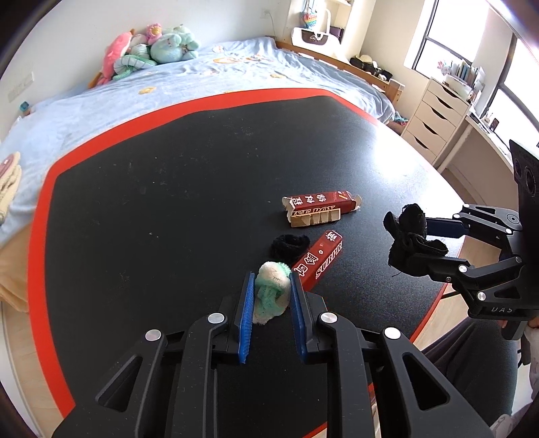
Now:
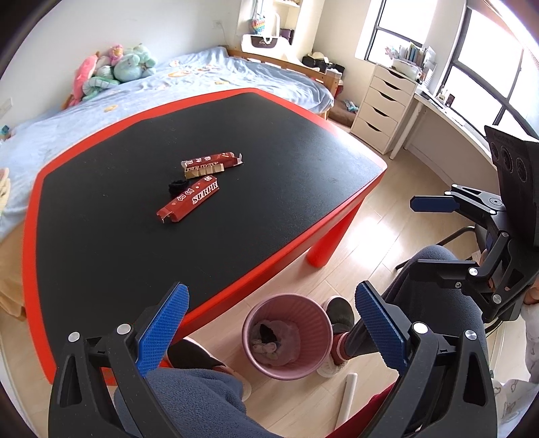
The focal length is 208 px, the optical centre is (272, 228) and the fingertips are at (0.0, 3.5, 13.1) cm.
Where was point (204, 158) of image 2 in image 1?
[317, 198]
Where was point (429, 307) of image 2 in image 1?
[488, 362]
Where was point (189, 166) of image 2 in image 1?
[298, 208]
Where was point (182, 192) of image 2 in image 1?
[298, 256]
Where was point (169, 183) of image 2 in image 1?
[273, 237]
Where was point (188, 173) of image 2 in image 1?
[296, 218]
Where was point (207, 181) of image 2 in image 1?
[331, 242]
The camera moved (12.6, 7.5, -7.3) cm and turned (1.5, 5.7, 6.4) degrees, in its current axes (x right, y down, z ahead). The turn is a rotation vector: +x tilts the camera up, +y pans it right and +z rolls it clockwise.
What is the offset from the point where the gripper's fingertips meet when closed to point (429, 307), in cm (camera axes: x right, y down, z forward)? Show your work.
Same point in image 1: (488, 362)
Lens distortion: too large to triangulate
Estimated depth ≈ 22.6 cm
Right of the camera ≈ 23.5 cm
Down from the camera ≈ 11.8 cm
Offset = (right, down, depth) - fingertips = (23.5, 11.8, 22.6) - (0.0, 3.5, 13.1) = (23.5, 8.3, 9.5) cm
Between the fingers? no
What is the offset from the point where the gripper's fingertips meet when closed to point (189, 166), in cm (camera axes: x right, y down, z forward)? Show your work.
Same point in image 1: (298, 208)
Lens distortion: too large to triangulate
Estimated depth ≈ 28.1 cm
Right of the camera ≈ -12.2 cm
Down from the camera ≈ -9.2 cm
Offset = (right, down, depth) - fingertips = (-12.2, -9.2, 28.1) - (0.0, 3.5, 13.1) = (-12.2, -12.7, 15.0) cm
Between the fingers? no
